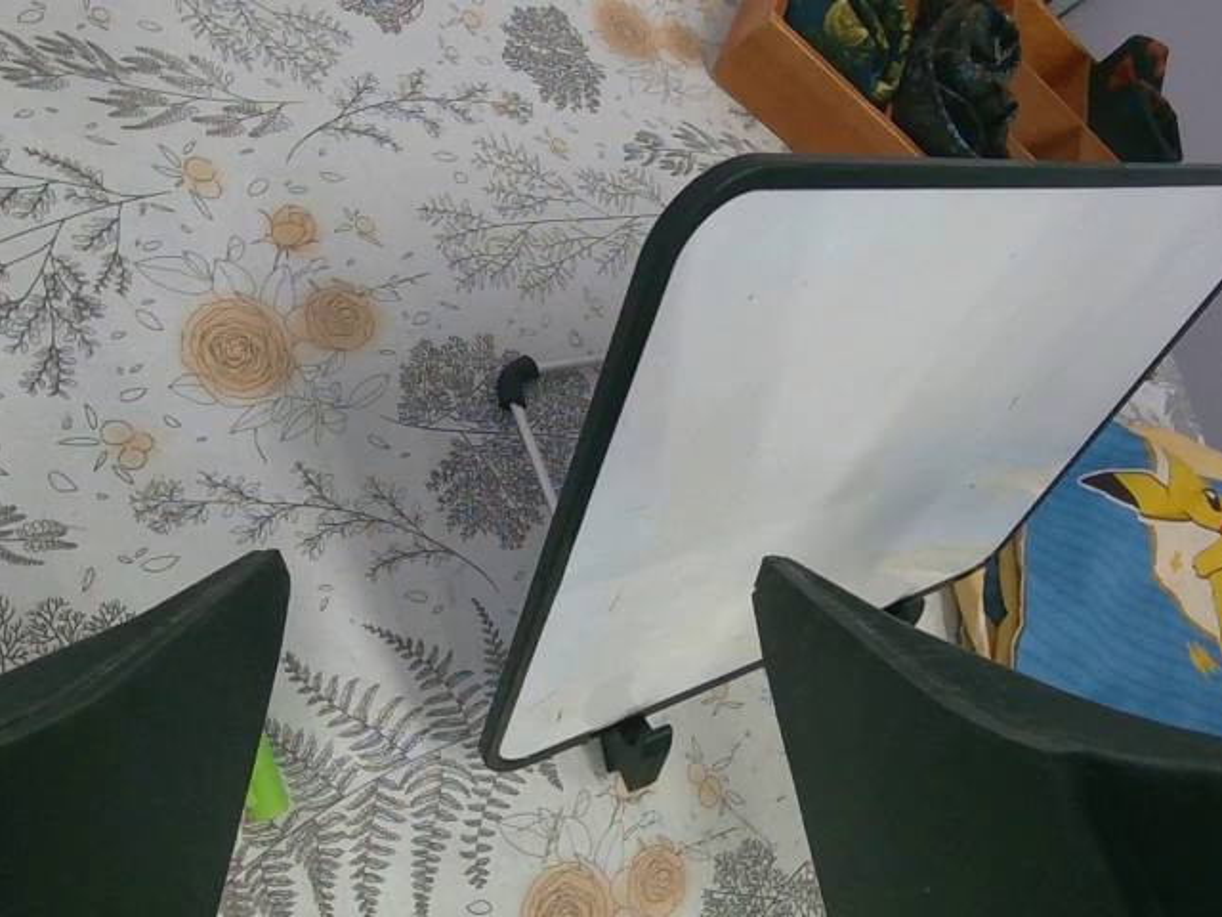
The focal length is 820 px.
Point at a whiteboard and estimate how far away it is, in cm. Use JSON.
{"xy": [894, 323], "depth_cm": 20.8}
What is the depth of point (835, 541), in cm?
28.9
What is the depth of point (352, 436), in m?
0.305
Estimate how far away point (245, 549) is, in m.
0.276
